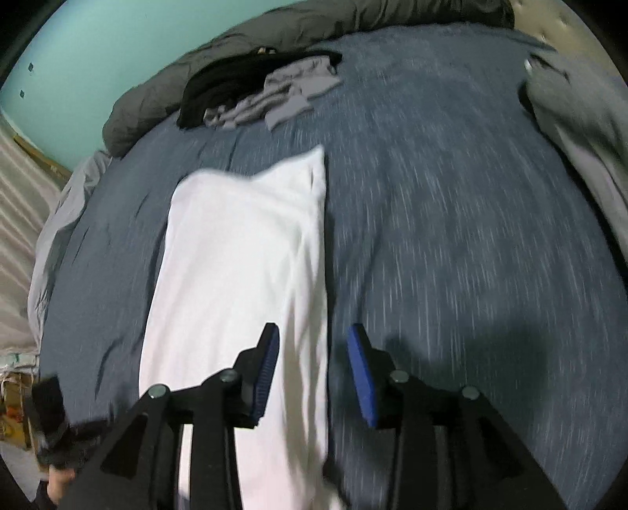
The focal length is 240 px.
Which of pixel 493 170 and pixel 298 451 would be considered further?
pixel 493 170

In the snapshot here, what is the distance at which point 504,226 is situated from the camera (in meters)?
0.158

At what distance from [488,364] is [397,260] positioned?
105mm

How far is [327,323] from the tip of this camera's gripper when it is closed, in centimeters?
5.2

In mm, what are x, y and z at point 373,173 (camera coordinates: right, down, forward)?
(56, -101, 226)

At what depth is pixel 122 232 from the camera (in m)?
0.405

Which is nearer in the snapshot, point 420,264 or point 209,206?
point 420,264

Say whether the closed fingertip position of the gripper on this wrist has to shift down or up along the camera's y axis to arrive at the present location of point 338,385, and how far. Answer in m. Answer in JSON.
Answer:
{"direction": "down", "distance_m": 0.042}

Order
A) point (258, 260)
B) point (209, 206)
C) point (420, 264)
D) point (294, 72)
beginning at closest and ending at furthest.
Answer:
point (420, 264) < point (258, 260) < point (209, 206) < point (294, 72)

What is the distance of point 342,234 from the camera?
8.26 inches

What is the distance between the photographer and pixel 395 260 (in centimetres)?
18.3

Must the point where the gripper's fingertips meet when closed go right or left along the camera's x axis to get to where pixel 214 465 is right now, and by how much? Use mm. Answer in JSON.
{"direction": "left", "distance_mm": 26}

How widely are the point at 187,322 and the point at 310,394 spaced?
0.145m

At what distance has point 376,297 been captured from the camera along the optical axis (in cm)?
17.6

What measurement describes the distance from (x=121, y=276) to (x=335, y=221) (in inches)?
15.56

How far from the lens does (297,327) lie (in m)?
0.175

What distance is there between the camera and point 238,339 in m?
0.188

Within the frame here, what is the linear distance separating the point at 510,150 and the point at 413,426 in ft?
0.943

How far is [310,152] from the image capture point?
10.71 inches

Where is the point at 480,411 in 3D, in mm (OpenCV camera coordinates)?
(51, 44, 55)

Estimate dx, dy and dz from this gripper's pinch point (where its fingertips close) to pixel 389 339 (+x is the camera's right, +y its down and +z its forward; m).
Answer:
(0.048, 0.009, 0.031)

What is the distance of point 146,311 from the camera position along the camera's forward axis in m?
0.277

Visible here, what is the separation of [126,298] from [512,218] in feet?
1.691

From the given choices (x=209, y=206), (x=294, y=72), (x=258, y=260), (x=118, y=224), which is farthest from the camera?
(x=118, y=224)

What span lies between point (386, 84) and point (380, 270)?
0.328m

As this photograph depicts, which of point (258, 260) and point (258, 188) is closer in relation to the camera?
point (258, 260)

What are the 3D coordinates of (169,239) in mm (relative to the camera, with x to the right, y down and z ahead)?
(-194, -45, 273)
